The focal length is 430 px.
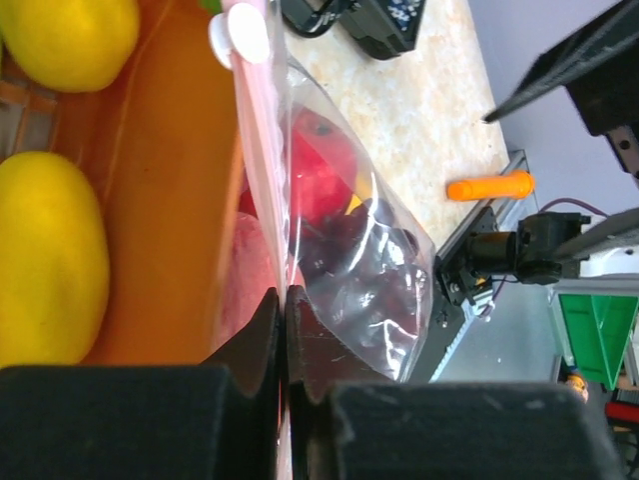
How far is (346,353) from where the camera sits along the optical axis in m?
0.09

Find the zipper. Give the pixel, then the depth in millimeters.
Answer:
[256,120], 125 millimeters

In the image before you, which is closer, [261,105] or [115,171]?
[261,105]

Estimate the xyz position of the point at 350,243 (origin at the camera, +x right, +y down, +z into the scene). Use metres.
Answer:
(0.015, 0.002, 0.217)

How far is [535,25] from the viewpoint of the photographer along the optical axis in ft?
2.44

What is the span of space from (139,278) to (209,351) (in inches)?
2.24

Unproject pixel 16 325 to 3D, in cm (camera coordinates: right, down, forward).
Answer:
(-11.4, 3.2, 15.3)

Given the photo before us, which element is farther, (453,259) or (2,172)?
(453,259)

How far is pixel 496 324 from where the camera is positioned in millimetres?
729

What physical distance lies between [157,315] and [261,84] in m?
0.10

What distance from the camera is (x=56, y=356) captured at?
162 millimetres

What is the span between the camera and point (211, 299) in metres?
0.16

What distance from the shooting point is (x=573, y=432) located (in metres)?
0.03

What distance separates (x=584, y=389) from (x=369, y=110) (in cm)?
78.0

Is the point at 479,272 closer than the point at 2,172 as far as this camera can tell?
No

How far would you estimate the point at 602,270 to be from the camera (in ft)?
1.73

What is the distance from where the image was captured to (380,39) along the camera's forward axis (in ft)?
1.55

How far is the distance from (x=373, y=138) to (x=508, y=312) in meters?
0.44
